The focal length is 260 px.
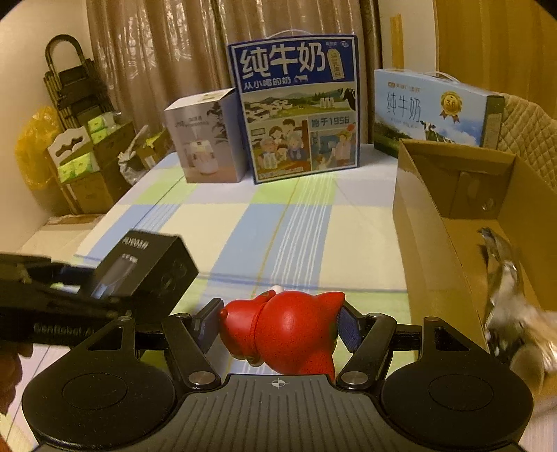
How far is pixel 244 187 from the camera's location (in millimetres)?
515

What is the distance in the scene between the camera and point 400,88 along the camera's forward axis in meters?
0.43

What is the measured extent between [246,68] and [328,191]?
0.874 feet

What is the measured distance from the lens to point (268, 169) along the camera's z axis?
0.50m

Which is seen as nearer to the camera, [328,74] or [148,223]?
[328,74]

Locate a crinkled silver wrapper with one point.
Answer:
(505, 278)

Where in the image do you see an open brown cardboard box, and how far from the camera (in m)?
[439,195], 0.344 m

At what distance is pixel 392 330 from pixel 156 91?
184.2 centimetres

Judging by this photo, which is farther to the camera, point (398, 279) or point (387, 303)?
point (398, 279)

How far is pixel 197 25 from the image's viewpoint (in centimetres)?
106.9

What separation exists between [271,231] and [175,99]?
1.52m

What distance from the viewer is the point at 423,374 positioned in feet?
0.18

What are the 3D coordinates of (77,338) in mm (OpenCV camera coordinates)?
(-119, 58, 113)

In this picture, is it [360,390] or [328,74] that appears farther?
[328,74]

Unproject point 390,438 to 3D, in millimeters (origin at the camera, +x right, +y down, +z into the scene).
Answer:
(22, 39, 36)

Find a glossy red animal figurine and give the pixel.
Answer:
(289, 330)

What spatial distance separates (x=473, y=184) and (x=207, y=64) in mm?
1532

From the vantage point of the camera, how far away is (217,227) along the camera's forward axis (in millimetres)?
429

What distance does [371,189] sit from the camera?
45.9cm

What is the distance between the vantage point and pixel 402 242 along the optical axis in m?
0.31
